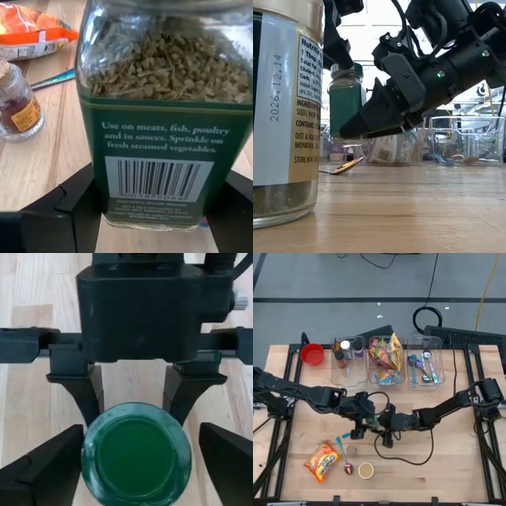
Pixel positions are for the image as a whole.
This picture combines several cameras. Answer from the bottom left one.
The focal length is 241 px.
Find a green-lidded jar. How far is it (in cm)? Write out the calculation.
Location: (137, 457)
Edges: (81, 459), (191, 459)
Apparent size = 191 - 81 = 110 px
Real size: about 4.3 cm
Depth = focal length * real size / apparent size = 241 * 4.3 / 110 = 9.4 cm
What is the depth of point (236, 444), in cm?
7.9
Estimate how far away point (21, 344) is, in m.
0.140
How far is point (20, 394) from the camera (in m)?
0.253
